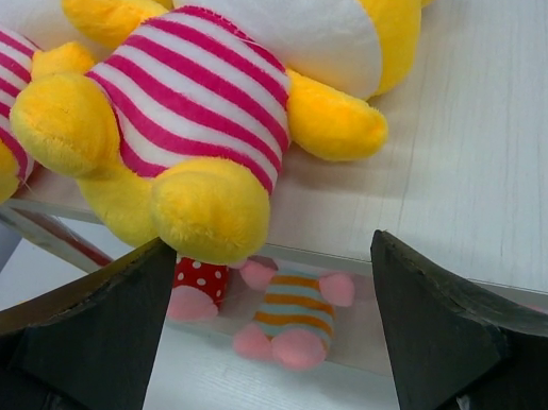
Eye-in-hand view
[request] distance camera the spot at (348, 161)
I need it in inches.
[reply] around 7.2 in
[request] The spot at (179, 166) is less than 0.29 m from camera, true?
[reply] yes
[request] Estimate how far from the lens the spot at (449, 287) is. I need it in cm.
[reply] around 9.2 cm
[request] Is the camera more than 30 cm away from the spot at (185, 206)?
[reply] no
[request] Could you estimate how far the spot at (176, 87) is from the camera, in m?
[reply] around 0.146 m
